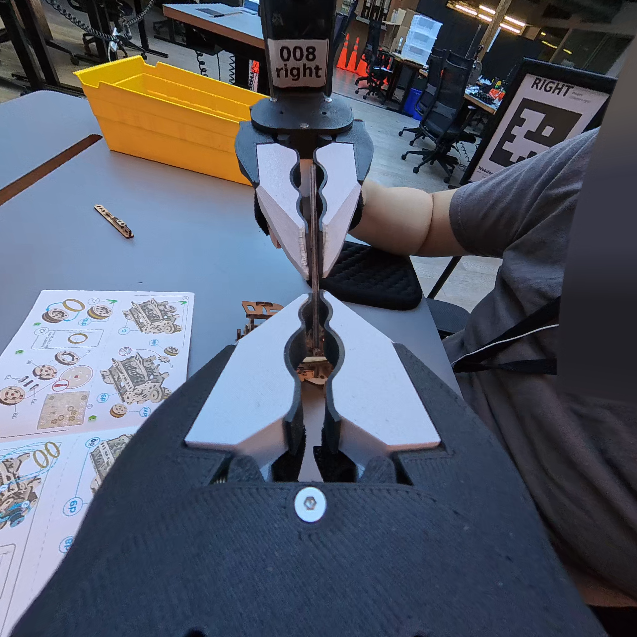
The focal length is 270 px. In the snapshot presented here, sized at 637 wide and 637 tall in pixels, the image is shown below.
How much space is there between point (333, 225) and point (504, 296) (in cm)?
28.6

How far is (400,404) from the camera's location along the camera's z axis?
0.074m

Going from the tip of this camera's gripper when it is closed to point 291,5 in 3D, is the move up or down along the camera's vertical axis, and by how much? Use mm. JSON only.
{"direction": "up", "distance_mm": 164}

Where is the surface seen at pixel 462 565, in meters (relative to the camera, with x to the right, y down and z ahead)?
(0.023, 0.040, 0.043)

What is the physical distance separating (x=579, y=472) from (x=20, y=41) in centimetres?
357.5

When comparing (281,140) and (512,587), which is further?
(281,140)

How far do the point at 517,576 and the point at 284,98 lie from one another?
261 mm

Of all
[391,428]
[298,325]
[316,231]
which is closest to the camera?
[391,428]

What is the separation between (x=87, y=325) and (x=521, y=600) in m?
0.337

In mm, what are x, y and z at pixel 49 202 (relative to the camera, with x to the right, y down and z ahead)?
(-355, -153, 353)

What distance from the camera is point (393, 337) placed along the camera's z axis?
1.160 ft

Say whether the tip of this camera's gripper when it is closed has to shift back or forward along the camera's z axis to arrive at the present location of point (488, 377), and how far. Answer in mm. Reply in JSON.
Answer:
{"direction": "forward", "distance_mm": 156}

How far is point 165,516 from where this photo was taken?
0.049 metres

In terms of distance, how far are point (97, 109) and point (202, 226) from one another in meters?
0.257

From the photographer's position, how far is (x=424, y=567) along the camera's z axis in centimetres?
4.3

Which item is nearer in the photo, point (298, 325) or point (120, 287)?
point (298, 325)

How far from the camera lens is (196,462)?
61 mm

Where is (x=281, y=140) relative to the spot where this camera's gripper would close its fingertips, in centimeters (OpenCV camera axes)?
(-2.4, -10.3, 2.3)

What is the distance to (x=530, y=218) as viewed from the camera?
31.1 cm

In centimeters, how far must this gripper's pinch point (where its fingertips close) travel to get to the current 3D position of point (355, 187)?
6.7

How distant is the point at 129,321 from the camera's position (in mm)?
273

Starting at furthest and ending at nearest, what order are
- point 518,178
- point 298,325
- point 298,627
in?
point 518,178 > point 298,325 > point 298,627

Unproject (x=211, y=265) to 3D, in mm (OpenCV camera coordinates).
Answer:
(-142, -71, 354)

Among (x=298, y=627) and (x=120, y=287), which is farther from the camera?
(x=120, y=287)

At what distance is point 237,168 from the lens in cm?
48.4

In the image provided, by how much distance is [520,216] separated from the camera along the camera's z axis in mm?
324

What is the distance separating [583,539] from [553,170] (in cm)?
35.9
